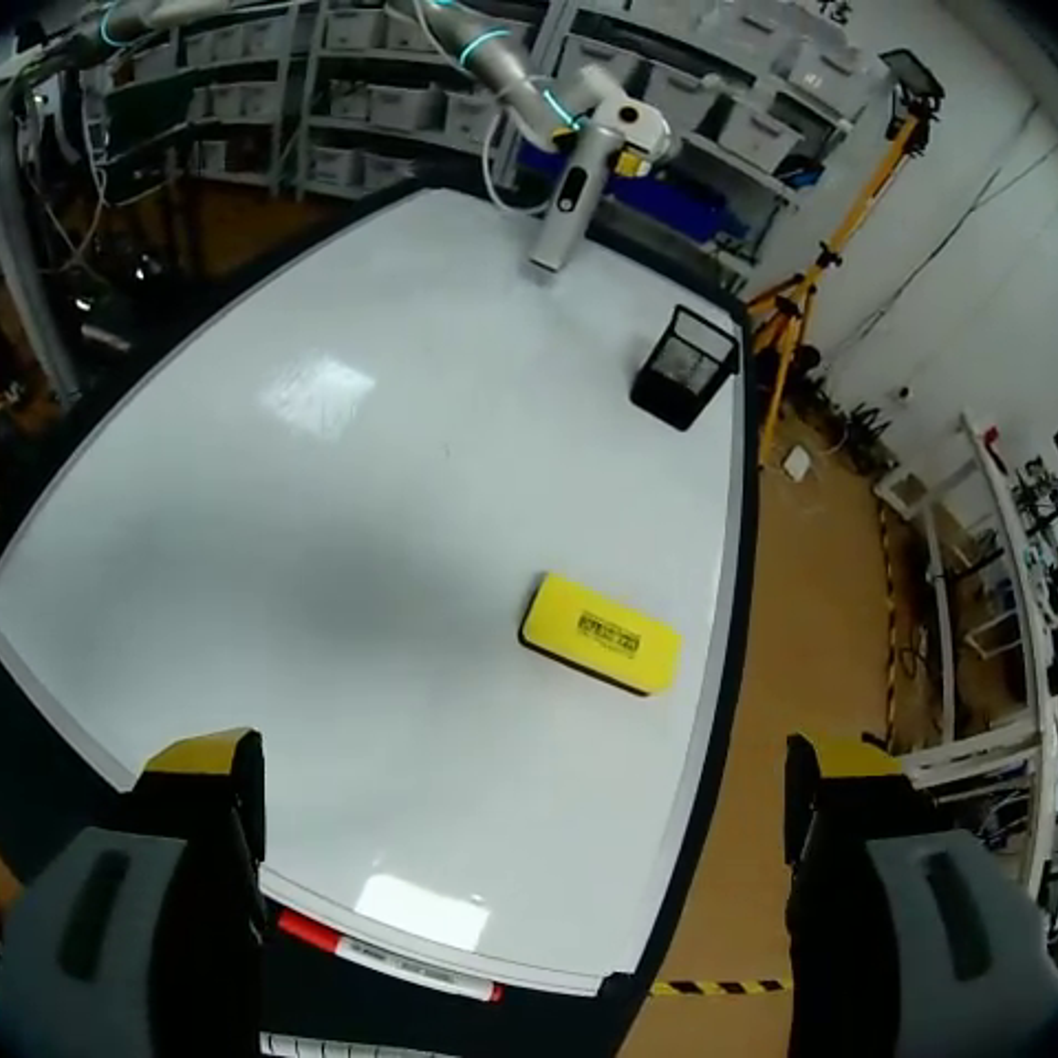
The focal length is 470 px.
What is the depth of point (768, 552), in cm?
154.6
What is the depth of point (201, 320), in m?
0.37
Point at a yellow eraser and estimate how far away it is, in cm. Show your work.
Location: (574, 627)
Opposite edges: (587, 673), (618, 605)
Size in the image = √((618 - 587)² + (673 - 605)²) = 75 px
Actual size ≈ 5.1 cm
Depth = focal length × actual size / size in the image = 470 × 5.1 / 75 = 32.0 cm
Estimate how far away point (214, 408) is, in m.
0.33
